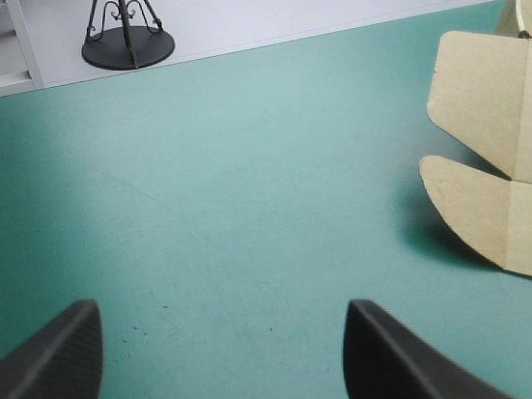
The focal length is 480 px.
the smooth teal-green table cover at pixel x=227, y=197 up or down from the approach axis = Down.
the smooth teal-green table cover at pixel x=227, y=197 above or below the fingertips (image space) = Above.
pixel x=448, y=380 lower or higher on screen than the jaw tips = Lower.
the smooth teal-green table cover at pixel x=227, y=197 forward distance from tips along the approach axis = 14.4 inches.
